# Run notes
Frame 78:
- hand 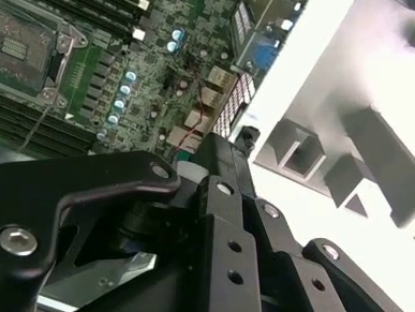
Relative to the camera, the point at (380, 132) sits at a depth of 34.3 centimetres.
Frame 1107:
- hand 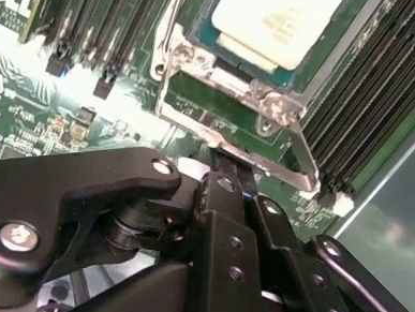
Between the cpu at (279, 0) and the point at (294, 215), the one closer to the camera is the cpu at (279, 0).
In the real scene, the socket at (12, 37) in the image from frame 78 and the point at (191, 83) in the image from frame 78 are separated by 14.3 centimetres, point to point.
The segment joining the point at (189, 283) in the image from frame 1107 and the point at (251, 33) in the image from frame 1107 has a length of 12.5 centimetres.
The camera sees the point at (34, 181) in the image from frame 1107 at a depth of 8.2 centimetres.
